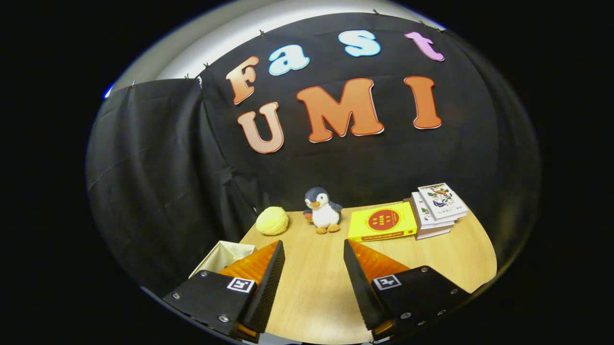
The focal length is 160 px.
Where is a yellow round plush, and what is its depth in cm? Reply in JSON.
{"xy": [272, 221], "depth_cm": 68.5}
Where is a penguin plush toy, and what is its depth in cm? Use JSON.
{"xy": [323, 211], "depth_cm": 64.3}
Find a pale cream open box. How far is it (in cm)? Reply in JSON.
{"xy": [225, 254], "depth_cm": 49.4}
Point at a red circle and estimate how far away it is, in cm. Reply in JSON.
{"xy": [382, 222], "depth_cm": 53.5}
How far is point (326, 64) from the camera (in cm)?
54.9
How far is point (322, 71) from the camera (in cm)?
57.3
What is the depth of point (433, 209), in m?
0.444
